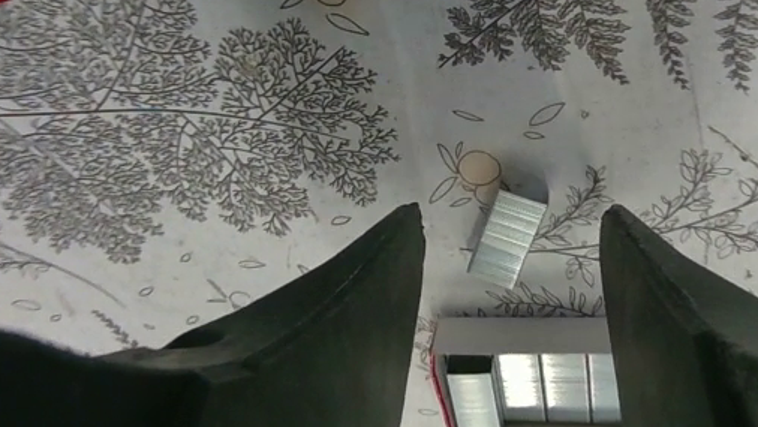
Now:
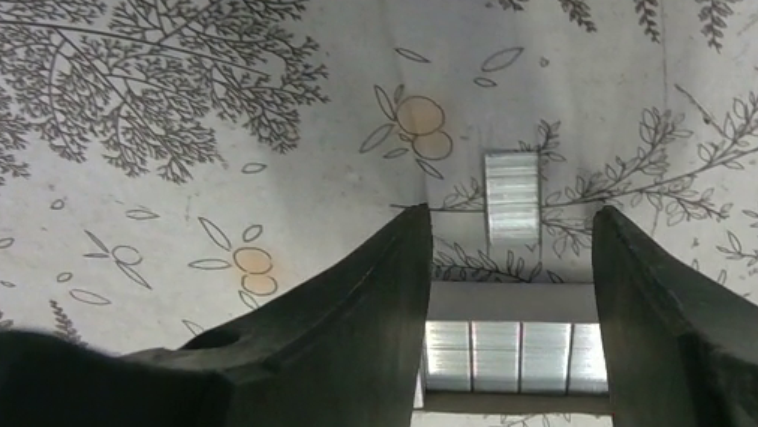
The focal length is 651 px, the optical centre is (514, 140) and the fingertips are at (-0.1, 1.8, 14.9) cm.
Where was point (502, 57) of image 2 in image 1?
[547, 112]
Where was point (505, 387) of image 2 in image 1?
[578, 417]
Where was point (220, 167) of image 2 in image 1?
[313, 220]
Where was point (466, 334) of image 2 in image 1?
[537, 367]
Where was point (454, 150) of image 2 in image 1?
[511, 197]
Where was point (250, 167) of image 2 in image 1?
[338, 219]
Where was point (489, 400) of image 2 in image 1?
out of view
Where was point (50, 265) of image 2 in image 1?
[181, 310]
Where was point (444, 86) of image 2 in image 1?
[497, 140]
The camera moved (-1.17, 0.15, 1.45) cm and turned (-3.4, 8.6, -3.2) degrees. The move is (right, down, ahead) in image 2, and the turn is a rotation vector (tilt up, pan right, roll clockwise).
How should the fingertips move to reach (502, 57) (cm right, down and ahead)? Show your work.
In image 1: (547, 112)
Lens distortion: small
Corrected for the turn = (547, 112) rotated by (3.4, -8.6, 3.2) degrees = (452, 72)
Shift in x = 452 - 502 = -50 px
Pixels from centre = 452 - 514 = -62 px
Depth = (focal length · move right - pixels from centre · move ahead) / shift = (651 · (-1.17) - (-62) · 1.45) / (-50) = (-761.67 - (-89.9)) / (-50) = -671.77 / (-50) = 13.4 cm
Right of the camera = (x - centre x) · depth / focal length = (502 - 514) · 13.4 / 651 = -0.2 cm
Down from the camera = (y - centre y) · depth / focal length = (57 - 140) · 13.4 / 651 = -1.7 cm
From the fingertips = (right, down, depth) - fingertips = (-0.2, -1.7, 13.4) - (-0.1, 1.8, 14.9) = (-0.1, -3.5, -1.5) cm
Between the fingers? no
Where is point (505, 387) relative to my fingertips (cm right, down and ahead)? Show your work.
In image 1: (578, 417)
Lens distortion: small
Corrected for the turn = (578, 417) rotated by (3.4, -8.6, 3.2) degrees = (466, 372)
Shift in x = 466 - 505 = -39 px
Pixels from centre = 466 - 514 = -48 px
Depth = (focal length · move right - pixels from centre · move ahead) / shift = (651 · (-1.17) - (-48) · 1.45) / (-39) = (-761.67 - (-69.6)) / (-39) = -692.07 / (-39) = 17.7 cm
Right of the camera = (x - centre x) · depth / focal length = (505 - 514) · 17.7 / 651 = -0.2 cm
Down from the camera = (y - centre y) · depth / focal length = (387 - 140) · 17.7 / 651 = 6.7 cm
From the fingertips = (right, down, depth) - fingertips = (-0.2, 6.7, 17.7) - (-0.1, 1.8, 14.9) = (-0.1, 4.9, 2.8) cm
Between the fingers? no
